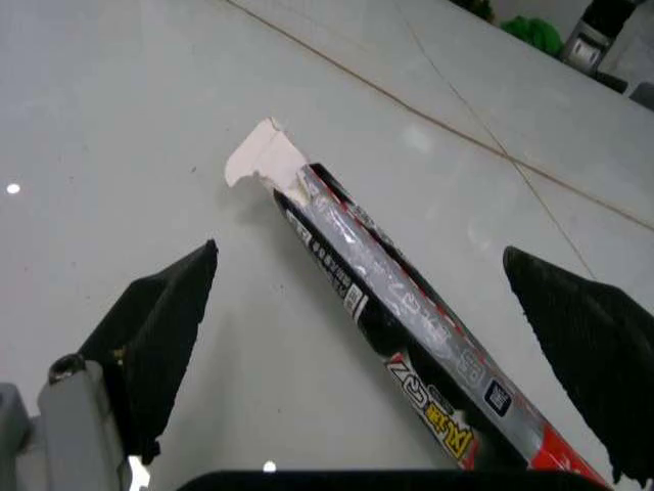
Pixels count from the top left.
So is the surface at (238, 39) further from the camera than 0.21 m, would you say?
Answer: yes
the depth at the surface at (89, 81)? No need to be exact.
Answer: The camera sees the surface at (89, 81) at a depth of 0.20 m.
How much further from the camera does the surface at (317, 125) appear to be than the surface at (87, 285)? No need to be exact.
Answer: The depth offset of the surface at (317, 125) relative to the surface at (87, 285) is 0.10 m.
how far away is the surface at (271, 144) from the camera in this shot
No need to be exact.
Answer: The surface at (271, 144) has a depth from the camera of 0.17 m.
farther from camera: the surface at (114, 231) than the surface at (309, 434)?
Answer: yes
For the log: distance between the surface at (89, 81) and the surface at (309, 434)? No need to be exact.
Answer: distance from the surface at (89, 81) to the surface at (309, 434) is roughly 0.20 m
